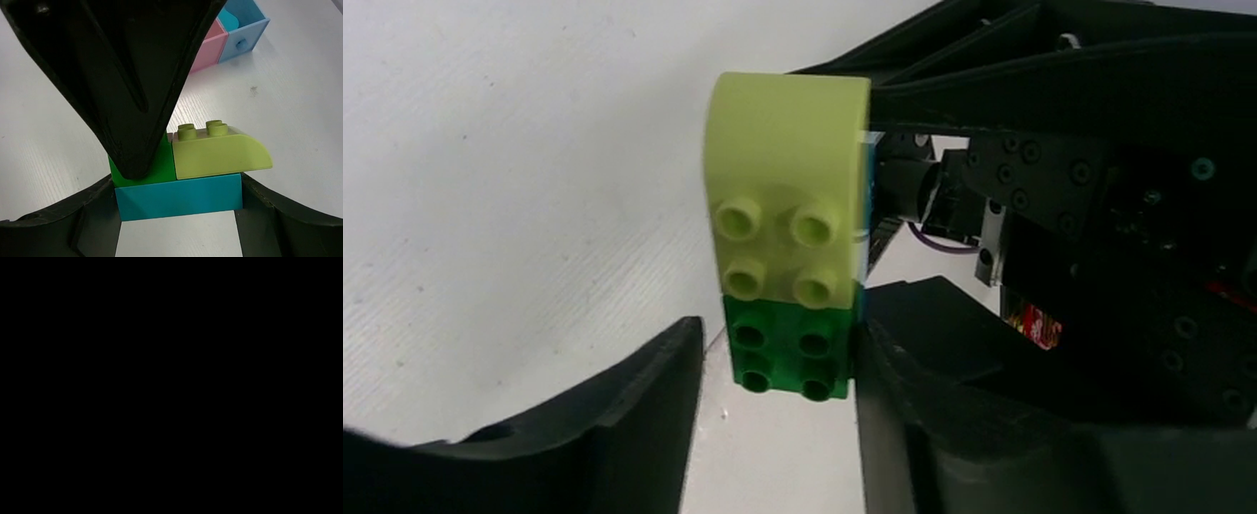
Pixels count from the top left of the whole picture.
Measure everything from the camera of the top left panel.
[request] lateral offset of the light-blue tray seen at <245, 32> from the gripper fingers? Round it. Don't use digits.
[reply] ten centimetres to the right
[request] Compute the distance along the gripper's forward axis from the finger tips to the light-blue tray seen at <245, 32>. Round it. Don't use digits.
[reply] twenty-eight centimetres
